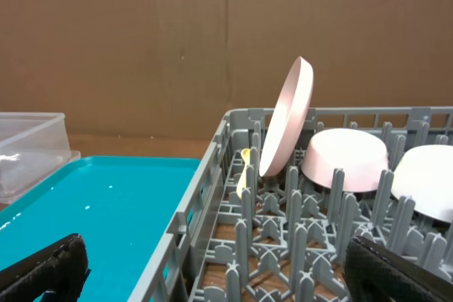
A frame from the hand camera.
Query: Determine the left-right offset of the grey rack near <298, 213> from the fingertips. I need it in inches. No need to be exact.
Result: The arm's lateral step to align the jaws with the grey rack near <298, 213> is 4 in right.
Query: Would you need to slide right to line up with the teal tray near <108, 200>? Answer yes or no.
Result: no
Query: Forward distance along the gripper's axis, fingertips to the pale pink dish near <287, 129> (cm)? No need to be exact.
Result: Projected onto the approach axis, the distance from the fingertips to the pale pink dish near <287, 129> comes to 24 cm.
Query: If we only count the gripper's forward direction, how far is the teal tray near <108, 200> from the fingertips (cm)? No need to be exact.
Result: The teal tray near <108, 200> lies ahead of the gripper tips, along the gripper axis, by 30 cm.
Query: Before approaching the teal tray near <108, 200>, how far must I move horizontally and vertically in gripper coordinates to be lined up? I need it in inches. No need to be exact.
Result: To line the gripper up with the teal tray near <108, 200> in its own frame, it should move 7 in left and 8 in down.
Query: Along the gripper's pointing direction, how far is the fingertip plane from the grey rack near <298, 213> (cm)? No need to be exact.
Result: The approach depth from the fingertips to the grey rack near <298, 213> is about 17 cm.
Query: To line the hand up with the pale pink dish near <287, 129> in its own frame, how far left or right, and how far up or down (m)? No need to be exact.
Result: The sideways and vertical offset from the gripper's axis to the pale pink dish near <287, 129> is 0.09 m right and 0.04 m down.
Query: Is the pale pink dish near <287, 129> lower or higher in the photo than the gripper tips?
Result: In the photo, the pale pink dish near <287, 129> appears higher than the gripper tips.
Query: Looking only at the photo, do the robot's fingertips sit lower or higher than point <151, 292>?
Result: In the photo, the robot's fingertips appear higher than point <151, 292>.
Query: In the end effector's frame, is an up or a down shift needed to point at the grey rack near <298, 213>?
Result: For pointing at the grey rack near <298, 213>, the required vertical shift in the gripper's frame is down.
